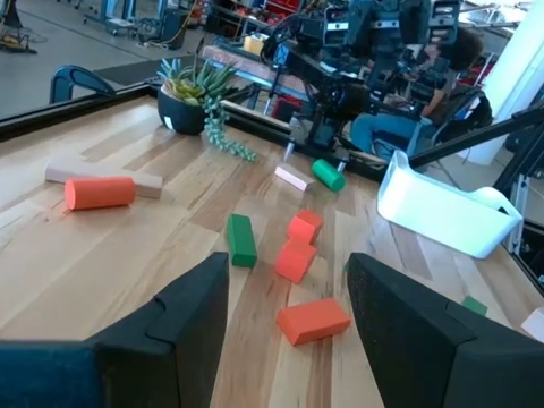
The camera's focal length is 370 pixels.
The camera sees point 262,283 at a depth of 35.5 cm.
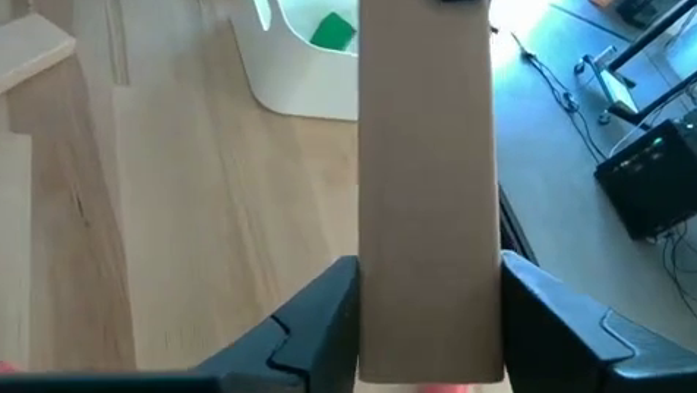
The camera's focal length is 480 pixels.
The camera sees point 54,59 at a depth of 32.4 cm.
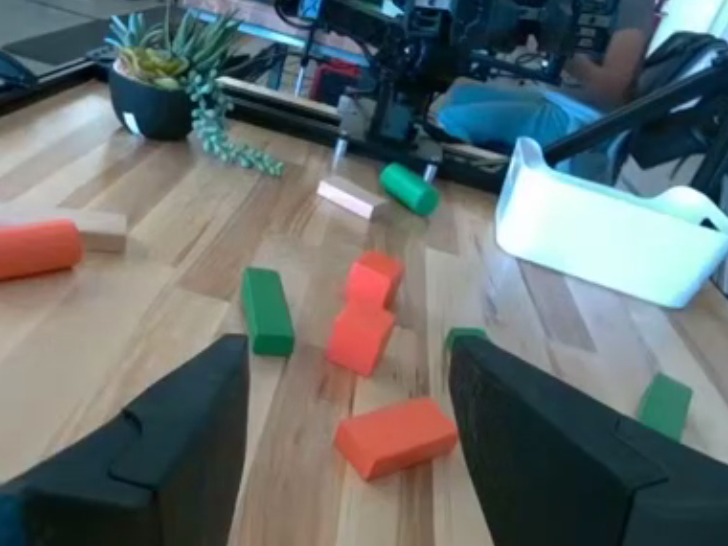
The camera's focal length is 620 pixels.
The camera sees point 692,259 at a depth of 56.9 cm.
